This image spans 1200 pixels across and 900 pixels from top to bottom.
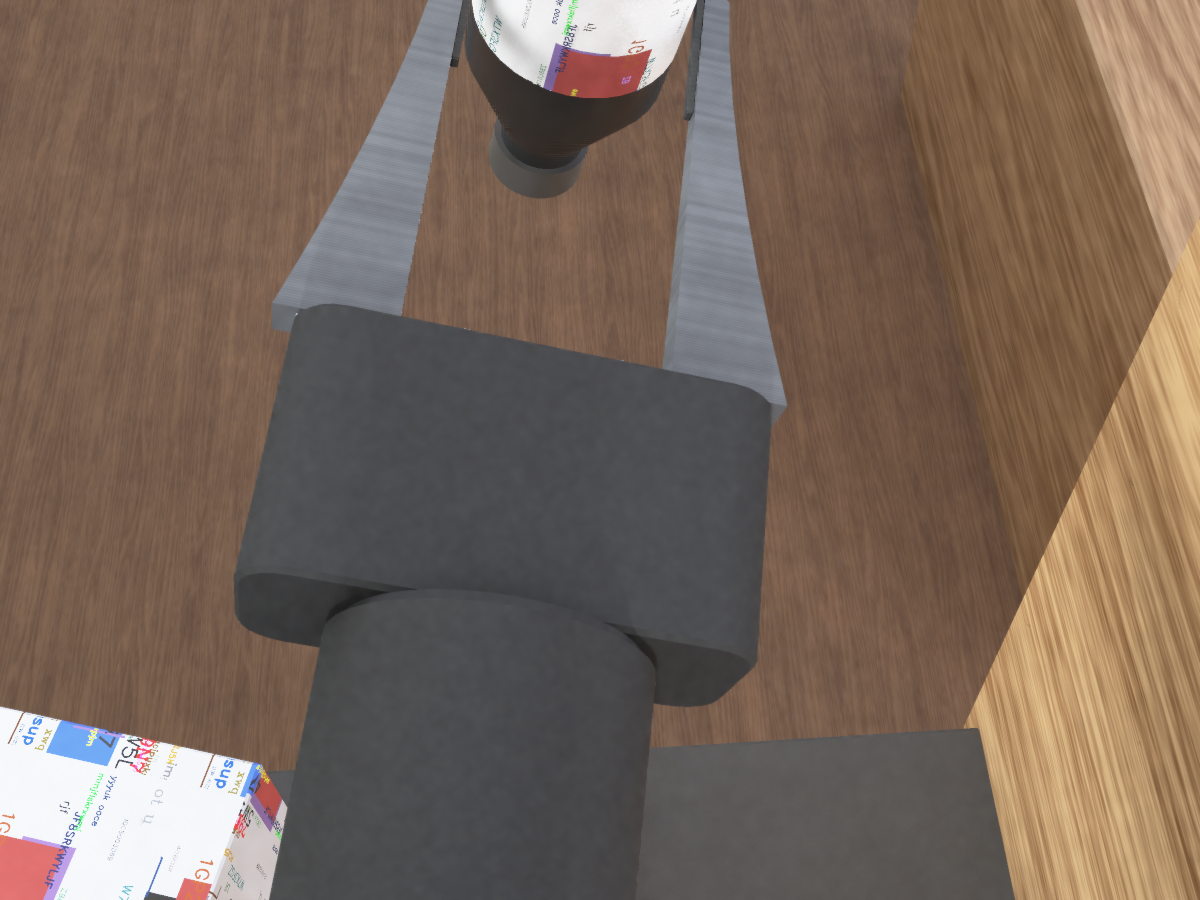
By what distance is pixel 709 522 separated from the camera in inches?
11.85

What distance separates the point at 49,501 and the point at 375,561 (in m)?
1.353

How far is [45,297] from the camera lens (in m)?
1.679

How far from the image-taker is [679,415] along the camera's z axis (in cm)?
31.0

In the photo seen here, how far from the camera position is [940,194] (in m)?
1.651

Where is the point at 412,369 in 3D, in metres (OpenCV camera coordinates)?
(-0.039, -0.017, 0.301)

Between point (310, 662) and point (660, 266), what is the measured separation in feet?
1.998

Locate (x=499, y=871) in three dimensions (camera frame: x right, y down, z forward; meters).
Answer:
(-0.017, 0.073, 0.251)

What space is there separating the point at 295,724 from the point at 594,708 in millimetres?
1163

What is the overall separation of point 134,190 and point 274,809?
148.0 cm

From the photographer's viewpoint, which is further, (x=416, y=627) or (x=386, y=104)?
(x=386, y=104)

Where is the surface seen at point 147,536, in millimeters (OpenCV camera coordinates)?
(-467, 89, 1497)

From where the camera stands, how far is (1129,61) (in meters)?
1.132

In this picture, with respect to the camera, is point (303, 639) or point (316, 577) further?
point (303, 639)

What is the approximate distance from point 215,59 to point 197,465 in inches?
25.10

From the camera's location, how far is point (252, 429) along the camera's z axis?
1.568 metres

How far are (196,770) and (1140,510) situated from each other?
0.940 ft

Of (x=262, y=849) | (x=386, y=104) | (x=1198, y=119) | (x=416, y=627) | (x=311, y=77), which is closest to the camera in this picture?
(x=416, y=627)

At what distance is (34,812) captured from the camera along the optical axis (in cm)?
40.7

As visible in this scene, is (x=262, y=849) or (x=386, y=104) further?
(x=262, y=849)

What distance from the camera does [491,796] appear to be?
256 mm

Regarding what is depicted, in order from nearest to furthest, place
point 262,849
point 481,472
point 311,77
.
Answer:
point 481,472
point 262,849
point 311,77

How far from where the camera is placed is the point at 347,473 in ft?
0.946
